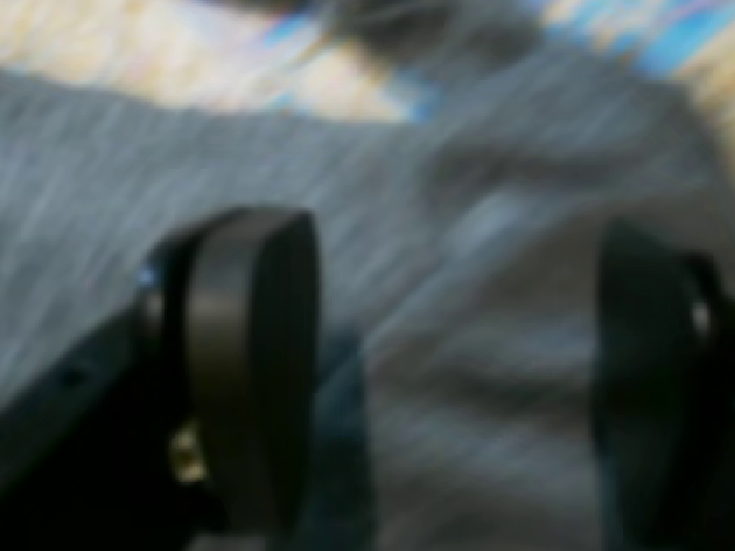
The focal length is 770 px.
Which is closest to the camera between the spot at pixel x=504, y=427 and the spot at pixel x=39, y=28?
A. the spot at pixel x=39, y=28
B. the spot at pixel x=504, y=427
B
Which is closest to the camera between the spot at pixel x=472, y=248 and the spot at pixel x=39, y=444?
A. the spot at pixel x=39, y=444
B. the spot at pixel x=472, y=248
A
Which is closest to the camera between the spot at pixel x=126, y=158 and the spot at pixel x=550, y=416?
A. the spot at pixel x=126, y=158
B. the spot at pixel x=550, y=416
B
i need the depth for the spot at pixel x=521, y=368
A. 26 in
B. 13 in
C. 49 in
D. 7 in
D
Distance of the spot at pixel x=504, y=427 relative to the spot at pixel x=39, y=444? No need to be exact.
5 in.
